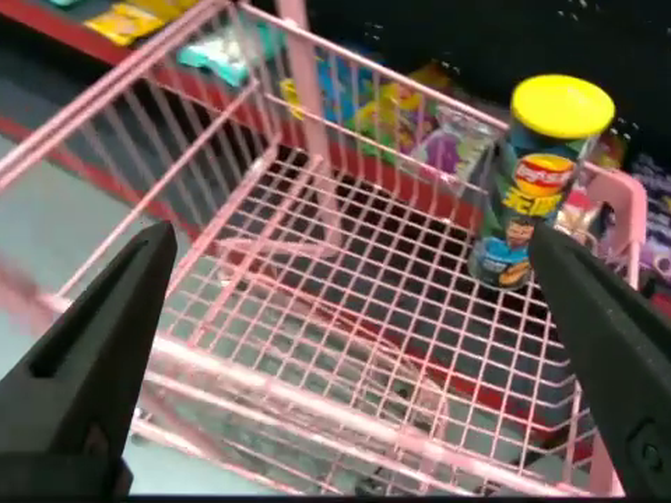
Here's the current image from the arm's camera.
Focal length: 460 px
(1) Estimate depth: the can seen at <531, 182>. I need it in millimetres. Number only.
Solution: 370
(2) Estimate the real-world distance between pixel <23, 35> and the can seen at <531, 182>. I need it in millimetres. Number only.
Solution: 1799
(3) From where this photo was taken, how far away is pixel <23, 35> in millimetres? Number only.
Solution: 1505
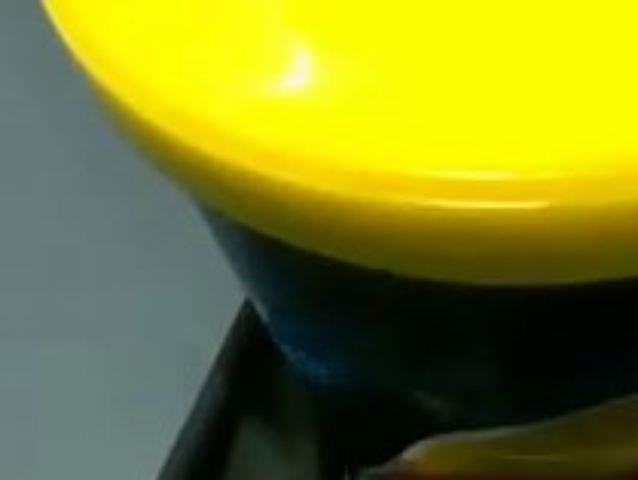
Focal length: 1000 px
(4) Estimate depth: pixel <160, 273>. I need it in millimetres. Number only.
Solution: 1246
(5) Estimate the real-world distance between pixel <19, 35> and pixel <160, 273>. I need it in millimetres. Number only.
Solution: 528
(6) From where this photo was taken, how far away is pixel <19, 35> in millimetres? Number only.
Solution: 1552
